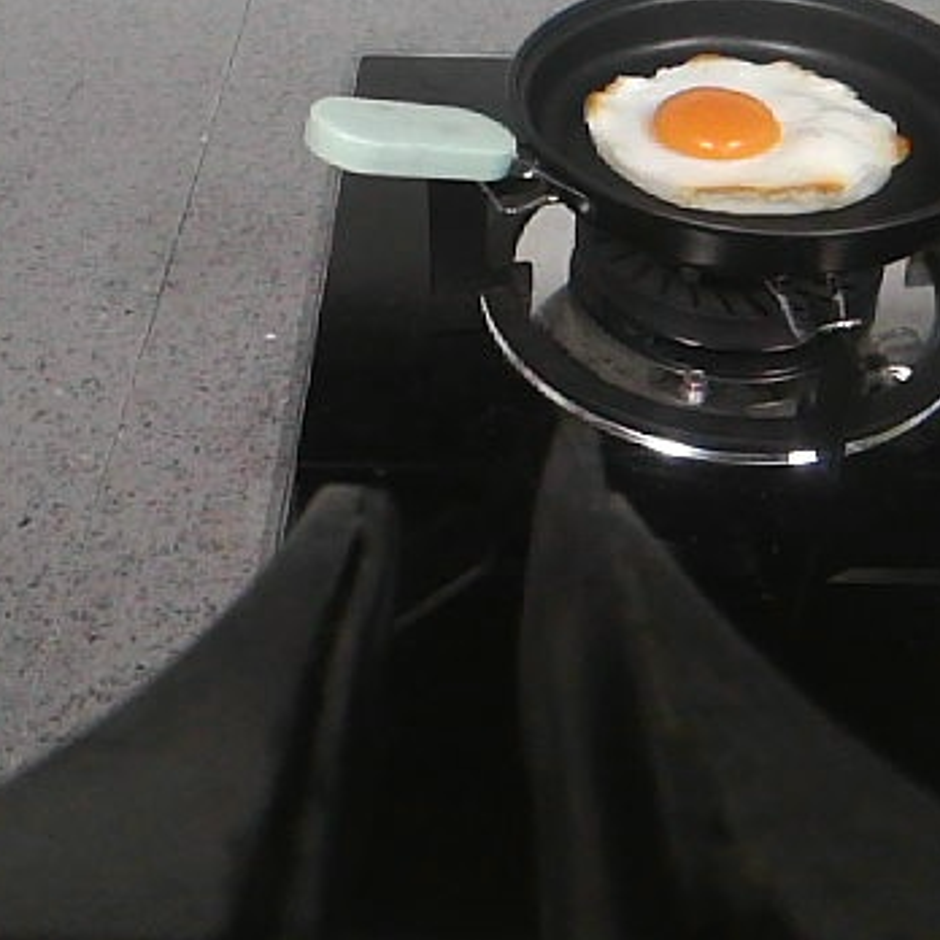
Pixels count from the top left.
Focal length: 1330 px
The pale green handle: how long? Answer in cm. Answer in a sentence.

Judging from the image, the pale green handle is about 6.1 cm long.

